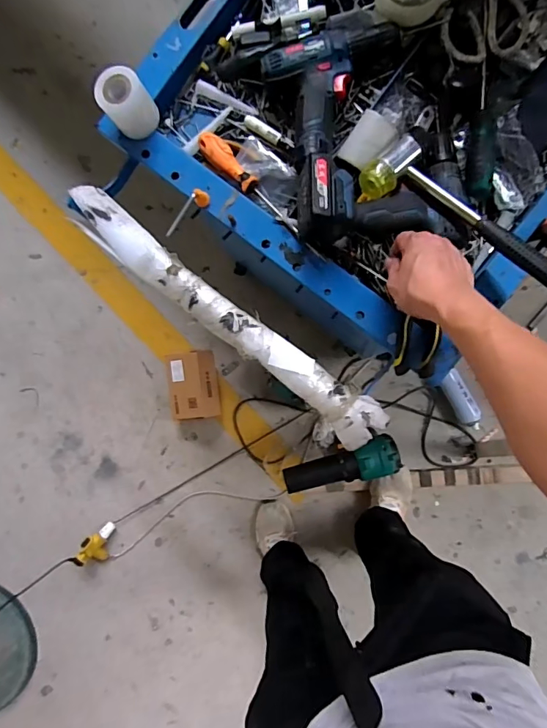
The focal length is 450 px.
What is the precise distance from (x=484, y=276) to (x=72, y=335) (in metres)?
1.222

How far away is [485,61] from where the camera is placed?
58.6 centimetres

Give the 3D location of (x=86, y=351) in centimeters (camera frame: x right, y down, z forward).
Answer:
(-58.4, -3.8, 142.2)

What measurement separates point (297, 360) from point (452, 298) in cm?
19.3

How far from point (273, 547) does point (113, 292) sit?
911 mm

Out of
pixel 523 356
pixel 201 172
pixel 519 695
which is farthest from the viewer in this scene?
pixel 201 172

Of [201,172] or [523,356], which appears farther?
[201,172]

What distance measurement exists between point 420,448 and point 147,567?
2.958 feet

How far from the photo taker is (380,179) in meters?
0.555

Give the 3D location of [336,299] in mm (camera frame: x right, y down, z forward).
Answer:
(84, -86, 602)

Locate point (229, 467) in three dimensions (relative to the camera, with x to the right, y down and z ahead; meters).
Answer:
(-0.131, 0.312, 1.365)

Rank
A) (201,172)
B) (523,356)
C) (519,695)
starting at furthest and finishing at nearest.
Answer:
(201,172) → (519,695) → (523,356)

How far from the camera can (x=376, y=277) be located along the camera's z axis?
0.622 m

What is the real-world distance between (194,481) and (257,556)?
0.954ft

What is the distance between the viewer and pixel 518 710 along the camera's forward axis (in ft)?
1.481

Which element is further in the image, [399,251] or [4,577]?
[4,577]

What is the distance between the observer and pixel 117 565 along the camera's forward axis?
54.75 inches

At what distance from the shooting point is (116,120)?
1.956ft

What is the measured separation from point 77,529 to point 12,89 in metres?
1.412

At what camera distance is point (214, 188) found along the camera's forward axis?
614 mm

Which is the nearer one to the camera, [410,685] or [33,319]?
[410,685]

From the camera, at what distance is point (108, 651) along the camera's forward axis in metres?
1.401

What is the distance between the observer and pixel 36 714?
1451mm
